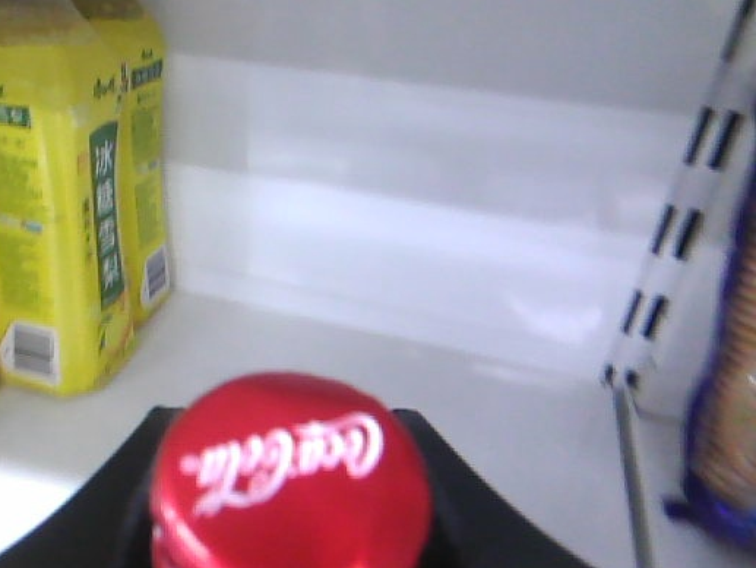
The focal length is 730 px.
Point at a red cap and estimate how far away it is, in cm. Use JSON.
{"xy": [293, 494], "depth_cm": 7.6}
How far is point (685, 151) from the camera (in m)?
0.363
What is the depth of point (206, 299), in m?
0.476
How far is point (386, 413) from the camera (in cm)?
9.1
